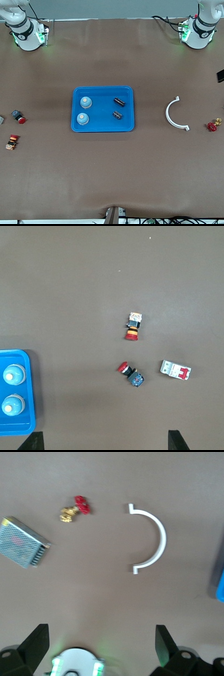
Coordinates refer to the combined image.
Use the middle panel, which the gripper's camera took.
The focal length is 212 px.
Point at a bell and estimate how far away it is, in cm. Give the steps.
Position in the image: (14, 374)
Edge pixels: (14, 364), (14, 385)
Span in the image = 385 - 364 = 21 px
Actual span: about 6.4 cm
Depth = focal length * actual span / span in the image = 212 * 6.4 / 21 = 64.6 cm
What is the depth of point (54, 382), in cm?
65.6
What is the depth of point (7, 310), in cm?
63.6
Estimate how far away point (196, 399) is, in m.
0.650
